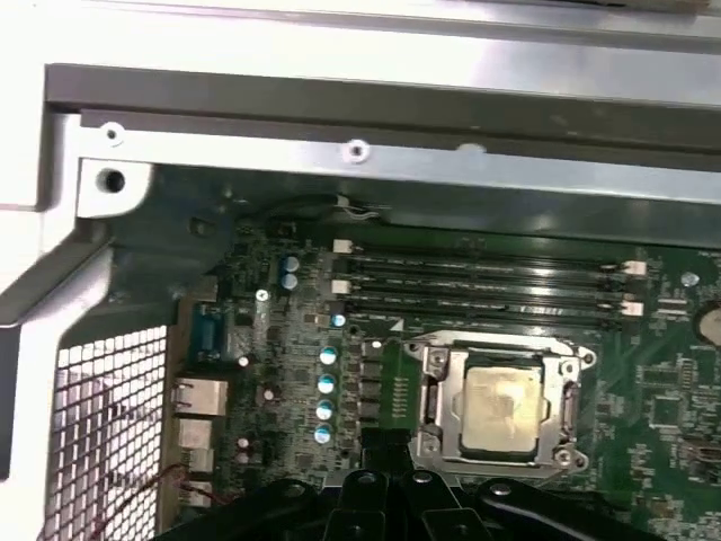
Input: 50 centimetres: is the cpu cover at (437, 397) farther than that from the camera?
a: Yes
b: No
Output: b
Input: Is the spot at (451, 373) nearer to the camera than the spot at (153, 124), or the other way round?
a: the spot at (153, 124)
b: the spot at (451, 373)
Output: a
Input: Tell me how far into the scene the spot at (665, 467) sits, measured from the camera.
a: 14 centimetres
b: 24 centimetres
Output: b
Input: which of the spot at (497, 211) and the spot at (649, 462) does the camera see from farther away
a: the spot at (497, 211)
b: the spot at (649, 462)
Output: b
